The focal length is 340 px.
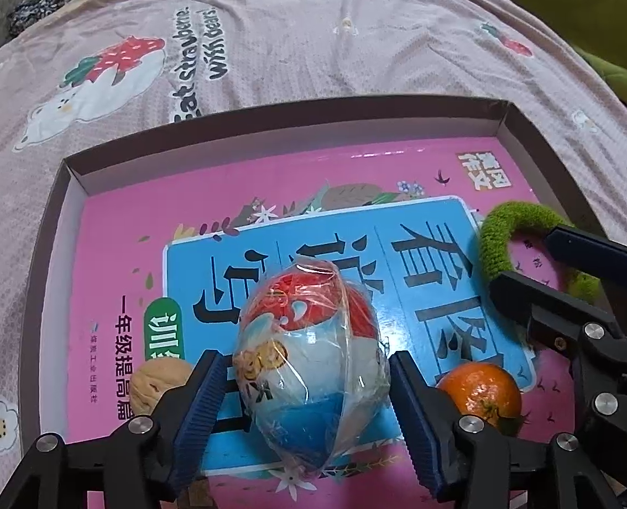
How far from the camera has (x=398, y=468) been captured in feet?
0.376

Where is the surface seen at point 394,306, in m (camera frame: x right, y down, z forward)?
(0.037, 0.023, 0.150)

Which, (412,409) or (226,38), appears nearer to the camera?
(412,409)

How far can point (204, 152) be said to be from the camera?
0.184m

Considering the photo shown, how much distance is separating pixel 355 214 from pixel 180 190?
9.8 cm

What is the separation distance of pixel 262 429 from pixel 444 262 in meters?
0.117

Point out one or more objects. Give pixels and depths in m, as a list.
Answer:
- shallow cardboard box (56,233): 0.146 m
- pink strawberry-print bedsheet (315,29): 0.285 m
- tangerine (481,391): 0.103 m
- walnut (155,382): 0.109 m
- pink book (216,200): 0.178 m

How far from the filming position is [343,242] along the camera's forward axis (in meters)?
0.166

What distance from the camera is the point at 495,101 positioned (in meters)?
0.195

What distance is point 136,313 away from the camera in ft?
0.479

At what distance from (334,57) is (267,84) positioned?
69mm

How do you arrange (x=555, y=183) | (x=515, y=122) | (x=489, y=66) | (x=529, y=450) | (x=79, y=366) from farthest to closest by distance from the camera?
1. (x=489, y=66)
2. (x=515, y=122)
3. (x=555, y=183)
4. (x=79, y=366)
5. (x=529, y=450)

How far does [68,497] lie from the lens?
0.047 m

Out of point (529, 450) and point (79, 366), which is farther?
point (79, 366)

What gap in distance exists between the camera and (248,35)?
27.6 cm

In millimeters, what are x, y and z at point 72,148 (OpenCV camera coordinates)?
(-180, -82, 201)

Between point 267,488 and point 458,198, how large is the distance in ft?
0.579

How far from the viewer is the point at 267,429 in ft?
0.293
